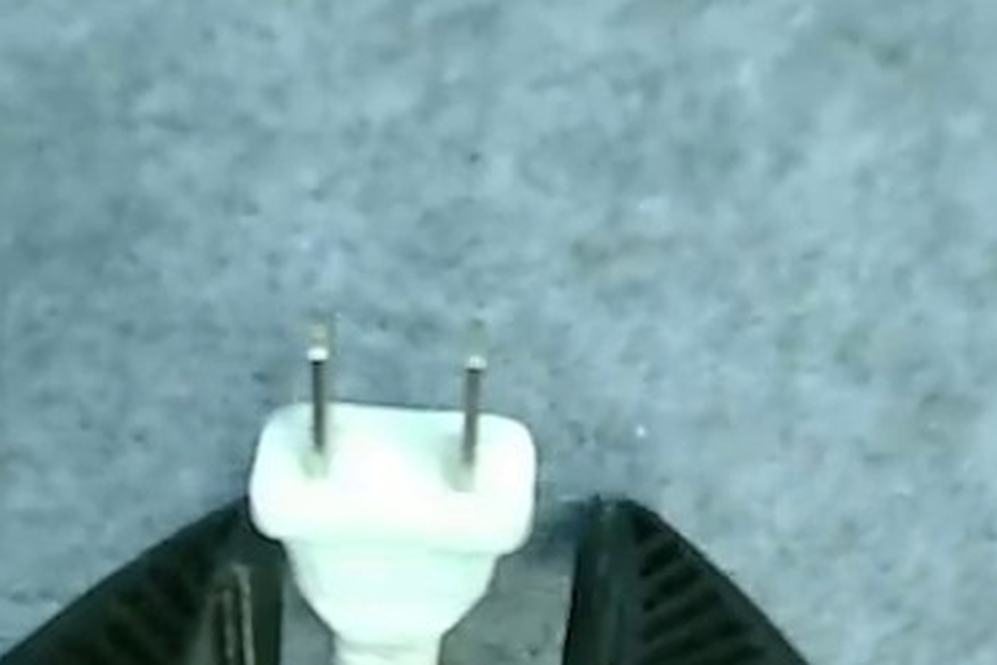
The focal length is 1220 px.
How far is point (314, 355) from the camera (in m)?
0.104
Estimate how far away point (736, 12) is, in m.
0.093
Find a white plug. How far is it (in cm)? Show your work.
Pixel: (393, 487)
Opposite edges: (258, 448), (491, 574)
Size in pixels = √((491 − 258)² + (574 − 448)²) = 265 px
True size ≈ 2.4 cm
Distance = focal length × true size / size in pixels = 1220 × 2.4 / 265 = 11.0 cm
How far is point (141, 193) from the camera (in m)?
0.100
